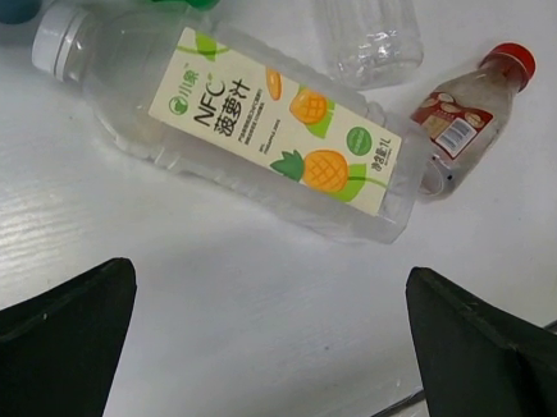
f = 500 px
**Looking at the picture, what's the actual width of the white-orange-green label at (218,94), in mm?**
Looks like 50 mm.

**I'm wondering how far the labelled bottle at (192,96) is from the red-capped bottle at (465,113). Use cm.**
My estimate is 20.7 cm.

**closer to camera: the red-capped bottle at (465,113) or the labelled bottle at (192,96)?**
The labelled bottle is in front.

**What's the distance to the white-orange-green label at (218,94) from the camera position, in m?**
Somewhere near 0.260 m.

